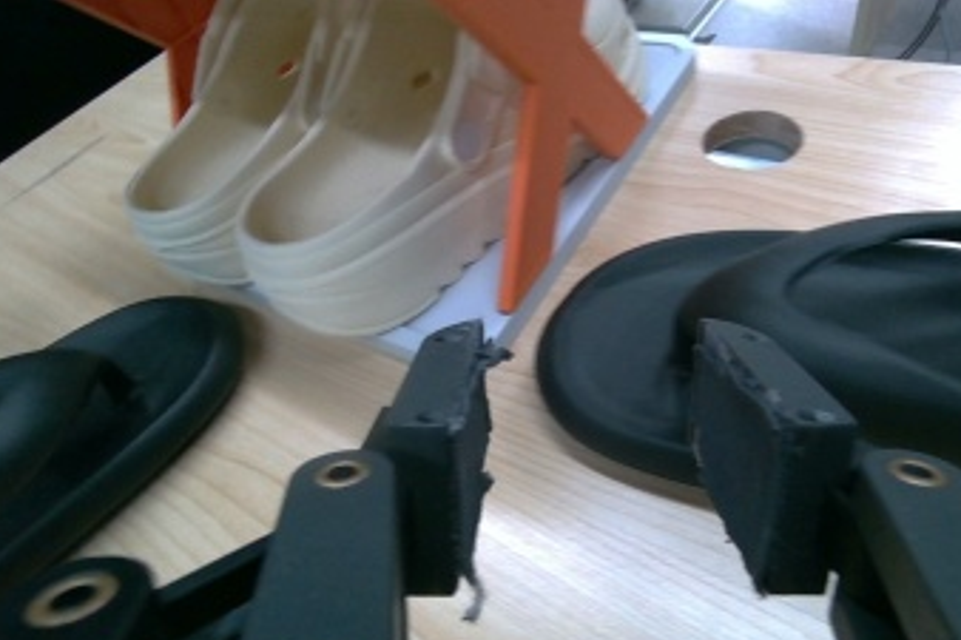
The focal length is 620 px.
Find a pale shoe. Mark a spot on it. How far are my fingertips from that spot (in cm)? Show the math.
Where the fingertips would meet: at (590, 374), depth ≈ 11.2 cm
Pale shoe: at (373, 211), depth ≈ 24.1 cm
Forward = object depth − fingertip depth = 24.1 − 11.2 = 12.9 cm
Right of the fingertips ≈ -7.4 cm
Down from the fingertips ≈ -5.6 cm
Total distance = √(forward² + right² + down²) = √(12.9² + (-7.4)² + (-5.6)²) = 15.9 cm
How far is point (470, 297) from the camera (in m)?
0.28
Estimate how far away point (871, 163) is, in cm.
29.2
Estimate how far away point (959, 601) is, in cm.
5.2
